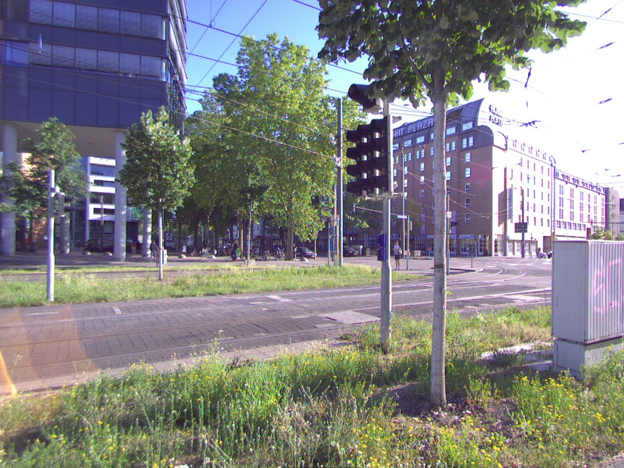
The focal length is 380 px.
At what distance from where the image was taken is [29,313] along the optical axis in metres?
8.69

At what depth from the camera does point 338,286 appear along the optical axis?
46.5ft

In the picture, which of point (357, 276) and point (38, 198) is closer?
point (357, 276)

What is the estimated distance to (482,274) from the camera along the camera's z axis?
2004cm

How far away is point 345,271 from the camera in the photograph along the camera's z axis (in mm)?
18831

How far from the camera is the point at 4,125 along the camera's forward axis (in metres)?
28.8

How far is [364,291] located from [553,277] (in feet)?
29.5

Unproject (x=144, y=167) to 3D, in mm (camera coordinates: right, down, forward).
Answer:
(-6244, -2397, 14537)

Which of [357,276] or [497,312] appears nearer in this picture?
[497,312]

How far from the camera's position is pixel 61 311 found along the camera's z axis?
9039 millimetres

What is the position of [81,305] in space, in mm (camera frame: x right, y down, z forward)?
(-5774, 1731, 9795)

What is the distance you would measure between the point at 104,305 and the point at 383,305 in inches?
281

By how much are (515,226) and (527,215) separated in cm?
1363

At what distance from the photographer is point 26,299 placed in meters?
10.2

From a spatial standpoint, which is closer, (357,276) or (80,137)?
(357,276)

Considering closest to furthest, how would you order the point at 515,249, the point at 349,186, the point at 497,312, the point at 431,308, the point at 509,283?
the point at 349,186
the point at 497,312
the point at 431,308
the point at 509,283
the point at 515,249

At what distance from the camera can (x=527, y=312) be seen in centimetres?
839

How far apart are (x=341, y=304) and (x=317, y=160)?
24.3 metres

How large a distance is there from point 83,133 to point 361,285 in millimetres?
28792

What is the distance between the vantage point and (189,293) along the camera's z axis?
1213 centimetres

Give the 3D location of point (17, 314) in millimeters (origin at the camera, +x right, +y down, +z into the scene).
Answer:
(-6401, 1683, 8552)

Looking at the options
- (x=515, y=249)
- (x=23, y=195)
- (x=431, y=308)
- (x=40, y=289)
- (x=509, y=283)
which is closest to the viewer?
(x=431, y=308)

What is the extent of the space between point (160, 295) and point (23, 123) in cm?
2715
